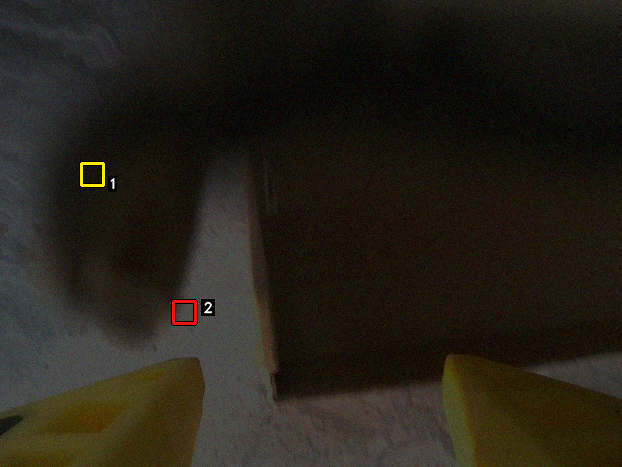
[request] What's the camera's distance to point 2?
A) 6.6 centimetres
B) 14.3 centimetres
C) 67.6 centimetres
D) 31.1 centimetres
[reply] B
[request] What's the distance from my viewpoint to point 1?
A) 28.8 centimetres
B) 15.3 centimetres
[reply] B
